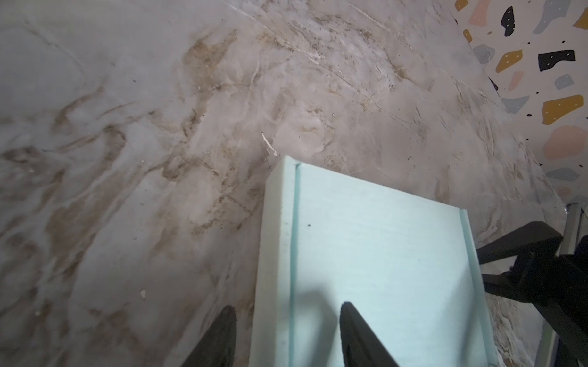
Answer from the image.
**Question:** Depth to the surface at 320,87, please.
**Answer:** 20.3 cm

**Question:** Distance of the surface at 179,46 relative to the surface at 478,113?
**Answer:** 41.6 cm

**Question:** Which is nearest the camera out of the surface at 478,113 and the surface at 238,317?
**Answer:** The surface at 238,317

**Question:** Does the surface at 404,323 sit beyond the 7 cm mark from the camera?
**Answer:** Yes

